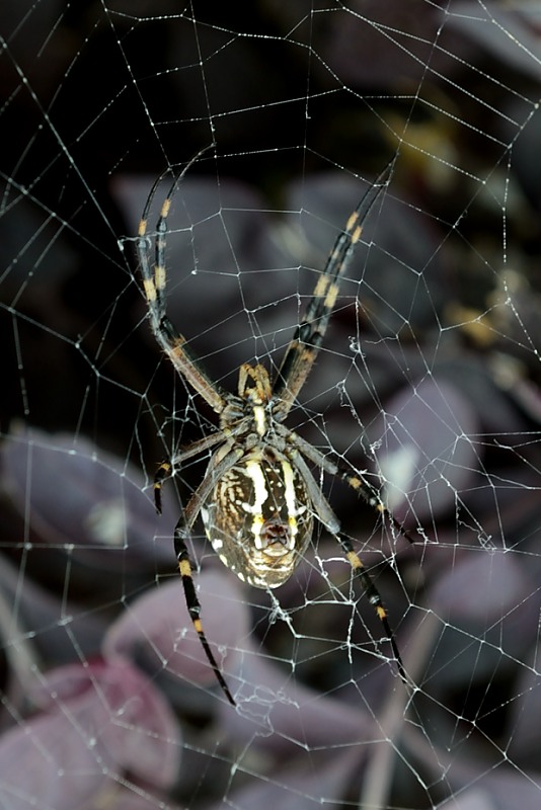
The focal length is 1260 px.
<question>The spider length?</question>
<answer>6.0cm.</answer>
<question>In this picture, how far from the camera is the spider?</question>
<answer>14.6cm.</answer>
